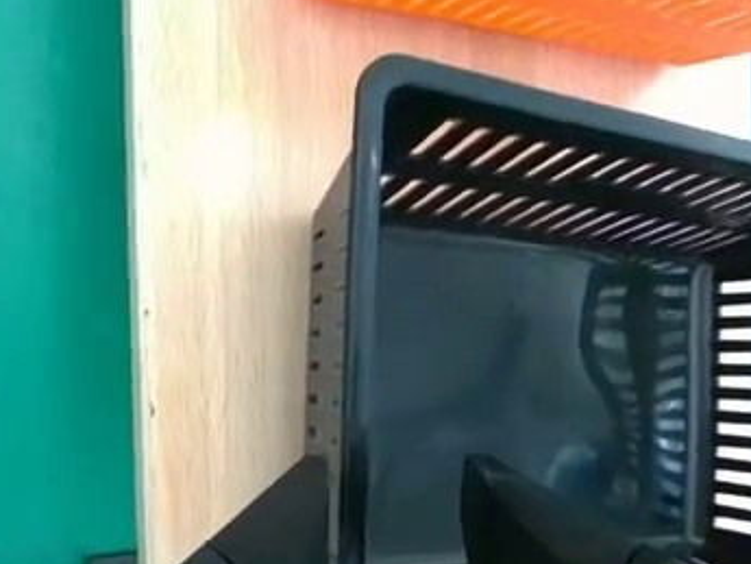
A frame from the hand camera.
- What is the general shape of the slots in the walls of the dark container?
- The slots are narrow and elongated.
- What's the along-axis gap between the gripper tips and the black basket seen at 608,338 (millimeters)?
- 83 mm
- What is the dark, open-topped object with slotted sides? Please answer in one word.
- Basket
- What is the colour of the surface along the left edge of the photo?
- The surface along the left edge is green.
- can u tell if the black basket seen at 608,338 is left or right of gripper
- right
